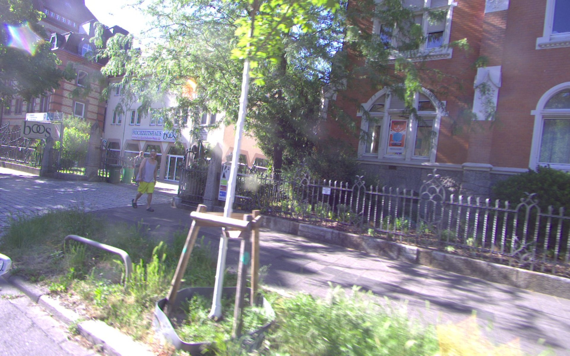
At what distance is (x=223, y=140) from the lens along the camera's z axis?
23393 mm

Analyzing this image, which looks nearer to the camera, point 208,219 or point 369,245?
point 369,245

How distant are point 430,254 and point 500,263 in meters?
1.21

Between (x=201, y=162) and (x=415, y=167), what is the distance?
8.18m

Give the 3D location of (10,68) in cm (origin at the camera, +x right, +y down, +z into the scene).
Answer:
(-1246, -511, 1326)

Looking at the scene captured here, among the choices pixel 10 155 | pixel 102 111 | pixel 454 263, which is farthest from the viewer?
pixel 102 111

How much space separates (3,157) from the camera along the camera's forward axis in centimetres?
1841

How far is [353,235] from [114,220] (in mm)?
5638

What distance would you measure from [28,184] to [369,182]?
13399 mm

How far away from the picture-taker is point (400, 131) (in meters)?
12.0

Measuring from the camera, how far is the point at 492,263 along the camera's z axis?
5.19m

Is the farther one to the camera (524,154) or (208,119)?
(208,119)

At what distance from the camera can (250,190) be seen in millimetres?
9625

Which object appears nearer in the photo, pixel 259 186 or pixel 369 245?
pixel 369 245

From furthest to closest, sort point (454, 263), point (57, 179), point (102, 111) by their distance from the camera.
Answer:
1. point (102, 111)
2. point (57, 179)
3. point (454, 263)

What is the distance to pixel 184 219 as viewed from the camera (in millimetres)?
7779

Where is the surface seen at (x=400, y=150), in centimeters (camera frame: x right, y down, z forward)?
(466, -139, 1192)

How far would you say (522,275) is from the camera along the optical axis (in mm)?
4933

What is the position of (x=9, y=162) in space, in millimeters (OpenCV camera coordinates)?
(-19643, -1584, 20805)

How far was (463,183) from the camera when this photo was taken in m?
9.96

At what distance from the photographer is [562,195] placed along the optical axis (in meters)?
7.33

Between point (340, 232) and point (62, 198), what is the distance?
8742mm

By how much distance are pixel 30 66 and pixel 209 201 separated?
12253mm
